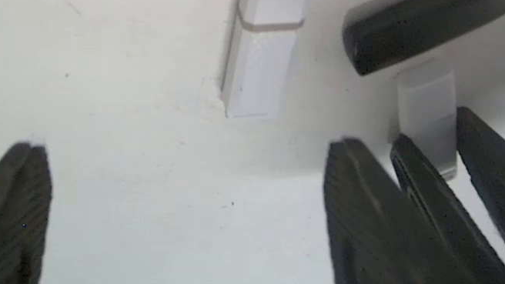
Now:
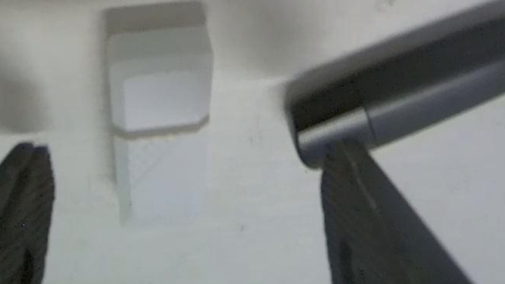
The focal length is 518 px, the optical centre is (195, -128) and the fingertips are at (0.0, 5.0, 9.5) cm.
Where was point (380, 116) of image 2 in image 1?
[411, 33]
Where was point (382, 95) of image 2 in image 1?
[413, 16]
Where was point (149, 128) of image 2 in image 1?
[268, 24]
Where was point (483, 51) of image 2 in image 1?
out of view
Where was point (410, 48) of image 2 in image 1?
out of view
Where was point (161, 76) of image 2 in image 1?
out of view
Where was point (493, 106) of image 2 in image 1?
[483, 30]
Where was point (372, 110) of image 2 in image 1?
[406, 27]
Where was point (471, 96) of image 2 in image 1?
[469, 22]
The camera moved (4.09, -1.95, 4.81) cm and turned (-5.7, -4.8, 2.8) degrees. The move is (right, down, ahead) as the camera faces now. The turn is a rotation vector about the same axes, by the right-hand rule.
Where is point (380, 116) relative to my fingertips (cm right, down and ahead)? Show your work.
In image 1: (411, 33)
Lens distortion: small
Corrected for the turn = (411, 33) rotated by (5.7, 4.8, -2.8) degrees = (464, -29)
Parallax in y = -29 − 116 = -145 px
Pixels from centre = -29 − (-128) = 99 px
Depth = (focal length × move down − pixels from centre × move ahead) ÷ parallax = (518 × (-1.95) − 99 × 4.81) ÷ (-145) = (-1010.1 − 476.19) ÷ (-145) = -1486.29 ÷ (-145) = 10.3 cm
Right of the camera ≈ 3.7 cm
Down from the camera ≈ 4.6 cm
Offset = (right, down, depth) − fingertips = (3.7, 4.6, 10.3) − (0.0, 5.0, 9.5) = (3.7, -0.4, 0.8) cm
Between the fingers? maybe
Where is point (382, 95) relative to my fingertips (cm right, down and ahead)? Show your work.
In image 1: (413, 16)
Lens distortion: small
Corrected for the turn = (413, 16) rotated by (5.7, 4.8, -2.8) degrees = (466, -46)
Parallax in y = -46 − 95 = -141 px
Pixels from centre = -46 − (-128) = 82 px
Depth = (focal length × move down − pixels from centre × move ahead) ÷ parallax = (518 × (-1.95) − 82 × 4.81) ÷ (-141) = (-1010.1 − 394.42) ÷ (-141) = -1404.52 ÷ (-141) = 10.0 cm
Right of the camera ≈ 3.6 cm
Down from the camera ≈ 4.0 cm
Offset = (right, down, depth) − fingertips = (3.6, 4.0, 10.0) − (0.0, 5.0, 9.5) = (3.6, -1.0, 0.5) cm
Between the fingers? maybe
